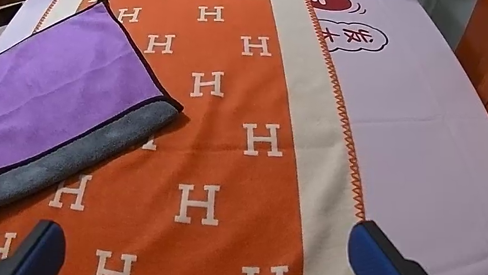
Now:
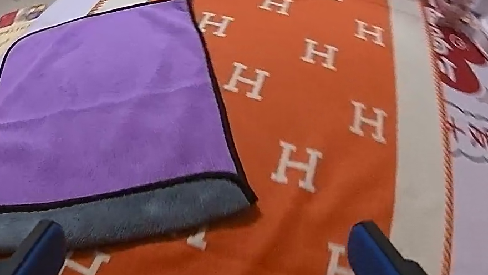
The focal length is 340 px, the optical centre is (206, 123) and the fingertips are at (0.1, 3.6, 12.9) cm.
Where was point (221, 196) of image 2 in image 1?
[157, 112]
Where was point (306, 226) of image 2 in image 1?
[224, 118]
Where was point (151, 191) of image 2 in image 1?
[110, 124]
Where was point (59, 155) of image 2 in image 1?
[37, 126]
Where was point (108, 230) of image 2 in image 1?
[85, 156]
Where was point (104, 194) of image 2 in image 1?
[77, 136]
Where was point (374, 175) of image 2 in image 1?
[267, 77]
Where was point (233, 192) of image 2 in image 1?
[165, 107]
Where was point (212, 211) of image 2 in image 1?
[154, 123]
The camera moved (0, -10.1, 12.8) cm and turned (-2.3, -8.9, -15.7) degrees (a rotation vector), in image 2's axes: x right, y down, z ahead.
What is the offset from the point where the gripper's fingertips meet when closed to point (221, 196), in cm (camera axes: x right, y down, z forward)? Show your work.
In image 1: (157, 112)
Lens distortion: small
Without the rotation = (157, 112) rotated by (2.3, 8.9, 15.7) degrees = (216, 93)
Shift in y = 93 - 196 = -103 px
Pixels from centre = 93 - 123 = -30 px
Depth = (focal length * move down - pixels from centre * move ahead) / shift = (340 * (-10.1) - (-30) * 12.8) / (-103) = (-3434 - (-384)) / (-103) = -3050 / (-103) = 29.6 cm
Right of the camera = (x - centre x) * depth / focal length = (221 - 206) * 29.6 / 340 = 1.3 cm
Down from the camera = (y - centre y) * depth / focal length = (196 - 123) * 29.6 / 340 = 6.4 cm
From the fingertips = (right, down, depth) - fingertips = (1.3, 6.4, 29.6) - (0.1, 3.6, 12.9) = (1.2, 2.8, 16.7) cm
Would the fingertips close on that exact spot? no
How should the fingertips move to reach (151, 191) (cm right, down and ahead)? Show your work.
In image 1: (110, 124)
Lens distortion: small
Without the rotation = (110, 124) rotated by (2.3, 8.9, 15.7) degrees = (169, 92)
Shift in y = 92 - 191 = -99 px
Pixels from centre = 92 - 123 = -31 px
Depth = (focal length * move down - pixels from centre * move ahead) / shift = (340 * (-10.1) - (-31) * 12.8) / (-99) = (-3434 - (-396.8)) / (-99) = -3037.2 / (-99) = 30.7 cm
Right of the camera: about -5.1 cm
Down from the camera: about 6.3 cm
From the fingertips = (right, down, depth) - fingertips = (-5.1, 6.3, 30.7) - (0.1, 3.6, 12.9) = (-5.2, 2.7, 17.8) cm
Would the fingertips close on that exact spot? no
